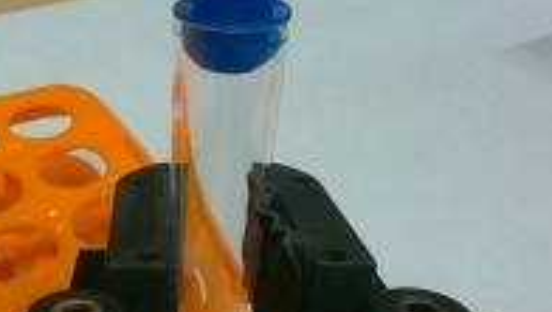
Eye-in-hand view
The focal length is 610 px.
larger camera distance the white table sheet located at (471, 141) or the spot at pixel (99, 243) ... The white table sheet located at (471, 141).
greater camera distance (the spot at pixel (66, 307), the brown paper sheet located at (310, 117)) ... Not in this picture.
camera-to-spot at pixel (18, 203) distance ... 13.7 centimetres.
